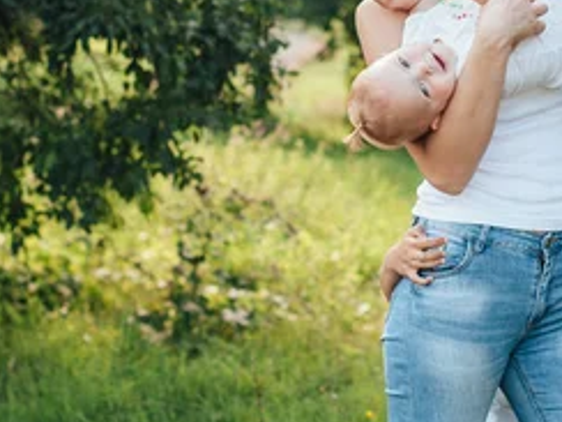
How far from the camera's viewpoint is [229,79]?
17.7 feet

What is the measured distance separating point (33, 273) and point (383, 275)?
168 inches

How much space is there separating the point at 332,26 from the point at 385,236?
6782 millimetres

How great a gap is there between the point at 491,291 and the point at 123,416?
112 inches

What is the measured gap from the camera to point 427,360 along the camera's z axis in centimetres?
240

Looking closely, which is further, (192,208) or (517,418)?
(192,208)

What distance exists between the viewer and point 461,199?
2410mm

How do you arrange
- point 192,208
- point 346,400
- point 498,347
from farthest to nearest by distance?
point 192,208
point 346,400
point 498,347

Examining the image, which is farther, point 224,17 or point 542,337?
point 224,17

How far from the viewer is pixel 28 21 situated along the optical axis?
19.0ft

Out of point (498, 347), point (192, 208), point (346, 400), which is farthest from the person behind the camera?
point (192, 208)

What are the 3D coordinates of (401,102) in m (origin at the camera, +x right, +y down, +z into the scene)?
(0.20, -0.18, 2.30)

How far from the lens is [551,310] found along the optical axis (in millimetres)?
2445

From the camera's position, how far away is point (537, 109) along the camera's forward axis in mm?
2449

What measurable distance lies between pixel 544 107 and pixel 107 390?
10.0 ft

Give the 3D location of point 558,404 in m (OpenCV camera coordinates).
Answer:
(0.48, 0.34, 2.45)

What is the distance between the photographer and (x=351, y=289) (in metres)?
6.83

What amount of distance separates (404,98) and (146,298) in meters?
4.38

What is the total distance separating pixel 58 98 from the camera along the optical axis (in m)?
5.95

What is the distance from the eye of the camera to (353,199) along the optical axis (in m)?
9.10

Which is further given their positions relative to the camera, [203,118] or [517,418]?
[203,118]

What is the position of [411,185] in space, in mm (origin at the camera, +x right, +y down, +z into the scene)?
(949, -184, 10252)

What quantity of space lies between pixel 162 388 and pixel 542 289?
9.98 feet
